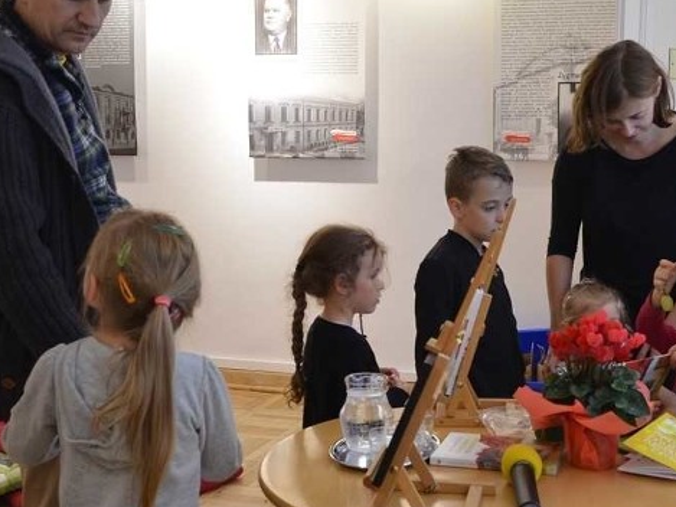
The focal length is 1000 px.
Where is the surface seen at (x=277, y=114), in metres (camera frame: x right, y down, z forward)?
(-0.29, -0.67, 4.94)

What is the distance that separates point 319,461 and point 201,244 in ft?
11.7

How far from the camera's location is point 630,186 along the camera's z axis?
2429 millimetres

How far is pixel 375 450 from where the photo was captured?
171 cm

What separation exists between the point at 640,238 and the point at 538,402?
0.90 meters

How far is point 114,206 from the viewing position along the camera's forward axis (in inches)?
74.4

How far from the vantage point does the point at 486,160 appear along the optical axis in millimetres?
2457

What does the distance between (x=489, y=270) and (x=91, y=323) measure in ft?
2.35

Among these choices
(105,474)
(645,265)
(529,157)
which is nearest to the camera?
(105,474)

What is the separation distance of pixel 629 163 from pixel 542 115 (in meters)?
2.07

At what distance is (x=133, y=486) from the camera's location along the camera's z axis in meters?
1.54

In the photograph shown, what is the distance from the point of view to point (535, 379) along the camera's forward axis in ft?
12.6

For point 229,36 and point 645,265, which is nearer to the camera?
point 645,265

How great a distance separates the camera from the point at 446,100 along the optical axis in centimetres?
466

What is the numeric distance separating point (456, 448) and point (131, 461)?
21.5 inches

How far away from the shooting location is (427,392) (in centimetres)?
142

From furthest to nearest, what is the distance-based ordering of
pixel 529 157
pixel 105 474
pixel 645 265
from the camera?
pixel 529 157 > pixel 645 265 > pixel 105 474

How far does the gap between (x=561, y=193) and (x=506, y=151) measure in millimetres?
1999

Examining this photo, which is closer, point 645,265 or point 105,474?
point 105,474

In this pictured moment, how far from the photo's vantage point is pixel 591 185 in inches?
98.6

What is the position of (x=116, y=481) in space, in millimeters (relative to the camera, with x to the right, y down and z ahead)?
(-337, 349, 1549)

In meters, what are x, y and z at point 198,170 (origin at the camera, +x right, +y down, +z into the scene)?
(-0.69, -0.41, 5.15)

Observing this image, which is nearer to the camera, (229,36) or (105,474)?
(105,474)
